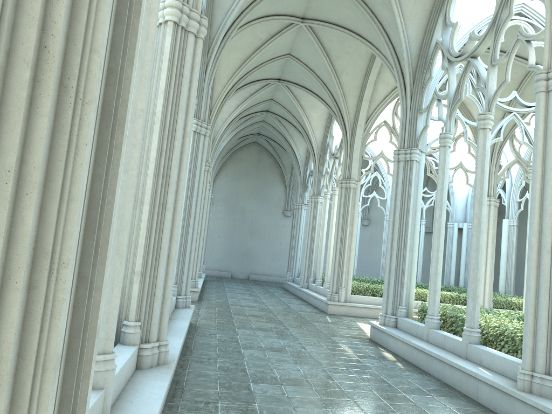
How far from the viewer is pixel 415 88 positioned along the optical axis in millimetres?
10176

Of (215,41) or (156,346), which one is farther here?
(215,41)

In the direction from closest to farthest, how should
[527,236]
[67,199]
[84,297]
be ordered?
[67,199] → [84,297] → [527,236]

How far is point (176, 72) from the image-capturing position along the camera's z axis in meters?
4.94

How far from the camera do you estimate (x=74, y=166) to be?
1200 millimetres

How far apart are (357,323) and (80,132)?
39.6 feet

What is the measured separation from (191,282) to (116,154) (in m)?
12.5

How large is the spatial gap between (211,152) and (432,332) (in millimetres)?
12626

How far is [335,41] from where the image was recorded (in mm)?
13246

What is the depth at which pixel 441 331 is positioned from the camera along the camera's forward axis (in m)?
8.01

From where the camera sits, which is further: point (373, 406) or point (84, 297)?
point (373, 406)

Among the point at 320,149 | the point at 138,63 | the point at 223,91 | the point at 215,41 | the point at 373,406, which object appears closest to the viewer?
the point at 138,63

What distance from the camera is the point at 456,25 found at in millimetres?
8835

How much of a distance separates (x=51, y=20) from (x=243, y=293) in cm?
1704

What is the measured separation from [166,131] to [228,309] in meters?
8.52

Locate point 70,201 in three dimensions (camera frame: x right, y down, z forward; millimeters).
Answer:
(-512, -13, 1194)

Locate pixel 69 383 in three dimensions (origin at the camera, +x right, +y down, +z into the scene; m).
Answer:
(-0.65, 0.56, 1.51)

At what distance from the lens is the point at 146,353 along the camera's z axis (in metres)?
4.62

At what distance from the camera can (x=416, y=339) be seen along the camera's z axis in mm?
8411

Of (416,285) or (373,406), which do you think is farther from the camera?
(416,285)

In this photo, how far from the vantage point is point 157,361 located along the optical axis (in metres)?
4.78

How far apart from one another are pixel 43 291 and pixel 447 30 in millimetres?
9705

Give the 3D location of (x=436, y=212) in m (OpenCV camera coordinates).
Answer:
(2.85, 0.10, 8.50)
